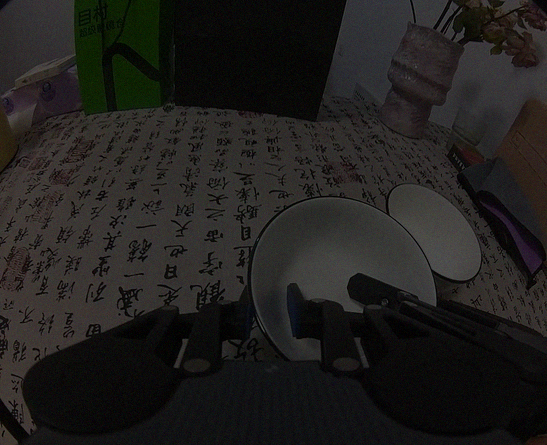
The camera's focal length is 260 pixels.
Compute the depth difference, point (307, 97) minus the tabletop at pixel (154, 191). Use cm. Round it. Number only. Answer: 13
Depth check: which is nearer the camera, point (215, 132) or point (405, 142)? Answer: point (215, 132)
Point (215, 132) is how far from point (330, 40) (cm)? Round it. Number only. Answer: 23
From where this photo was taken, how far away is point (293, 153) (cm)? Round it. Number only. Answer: 34
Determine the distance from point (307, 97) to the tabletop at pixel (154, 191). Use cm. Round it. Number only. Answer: 29
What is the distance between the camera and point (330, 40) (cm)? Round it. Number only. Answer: 30
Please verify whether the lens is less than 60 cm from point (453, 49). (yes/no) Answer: yes
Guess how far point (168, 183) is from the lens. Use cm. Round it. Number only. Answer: 27
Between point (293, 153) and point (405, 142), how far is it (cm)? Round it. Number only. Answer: 27
